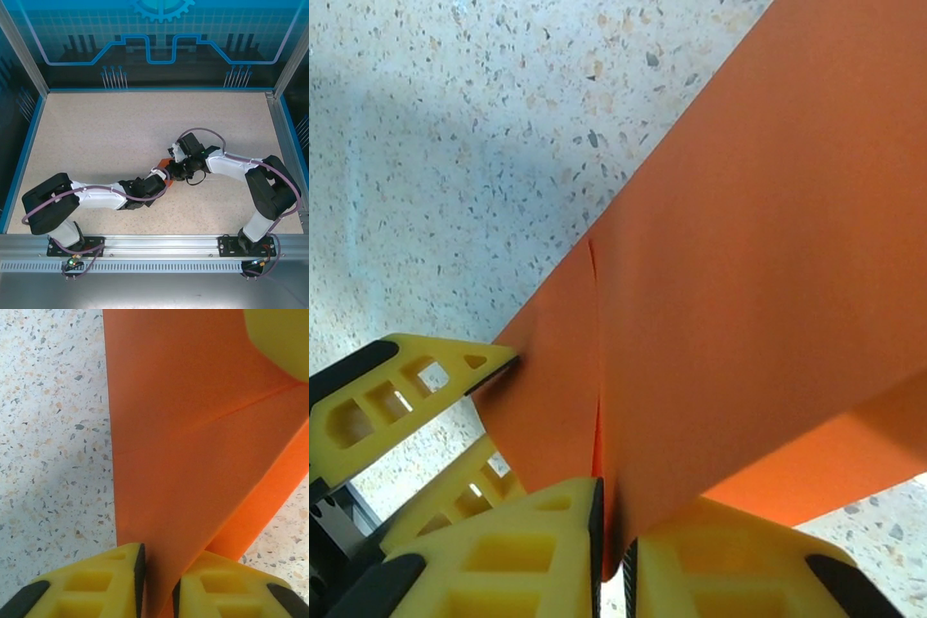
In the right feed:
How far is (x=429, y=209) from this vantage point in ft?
0.658

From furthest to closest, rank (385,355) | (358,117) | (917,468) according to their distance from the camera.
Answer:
1. (358,117)
2. (385,355)
3. (917,468)

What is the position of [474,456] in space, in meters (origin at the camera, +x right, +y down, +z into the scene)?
(-0.041, 0.042, 0.141)

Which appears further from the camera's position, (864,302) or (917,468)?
(917,468)

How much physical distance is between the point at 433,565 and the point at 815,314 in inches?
2.30

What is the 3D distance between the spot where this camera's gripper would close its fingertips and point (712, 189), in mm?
63

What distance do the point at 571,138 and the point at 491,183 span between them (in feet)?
0.133

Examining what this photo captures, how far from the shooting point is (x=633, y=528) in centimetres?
7.6

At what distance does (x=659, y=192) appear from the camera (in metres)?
0.119

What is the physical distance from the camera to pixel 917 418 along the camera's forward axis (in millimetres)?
101

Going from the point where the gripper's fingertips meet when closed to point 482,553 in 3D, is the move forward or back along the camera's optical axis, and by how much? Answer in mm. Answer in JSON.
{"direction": "back", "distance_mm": 25}

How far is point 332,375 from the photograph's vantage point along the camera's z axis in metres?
0.126

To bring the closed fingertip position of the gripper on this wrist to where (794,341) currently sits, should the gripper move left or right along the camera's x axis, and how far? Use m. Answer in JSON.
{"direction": "right", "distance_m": 0.026}

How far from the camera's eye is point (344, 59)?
0.219 m

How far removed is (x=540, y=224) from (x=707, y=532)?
116mm

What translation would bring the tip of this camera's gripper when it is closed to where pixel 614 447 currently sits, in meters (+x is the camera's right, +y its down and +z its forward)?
(0.000, -0.009, 0.005)

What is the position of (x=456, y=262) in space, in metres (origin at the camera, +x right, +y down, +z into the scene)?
(-0.064, -0.018, 0.197)

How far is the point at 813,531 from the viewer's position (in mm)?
125

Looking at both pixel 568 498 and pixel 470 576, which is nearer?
pixel 470 576

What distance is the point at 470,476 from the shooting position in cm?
13.6

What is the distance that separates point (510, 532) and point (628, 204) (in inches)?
3.41

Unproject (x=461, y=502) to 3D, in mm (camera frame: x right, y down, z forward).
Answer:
(-43, 54, 137)

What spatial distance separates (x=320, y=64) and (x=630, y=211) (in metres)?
0.200

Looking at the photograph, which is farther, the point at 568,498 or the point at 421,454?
the point at 421,454

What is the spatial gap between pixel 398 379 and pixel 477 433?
0.086 m

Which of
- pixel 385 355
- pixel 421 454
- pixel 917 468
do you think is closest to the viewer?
pixel 917 468

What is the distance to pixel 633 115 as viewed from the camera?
0.132 meters
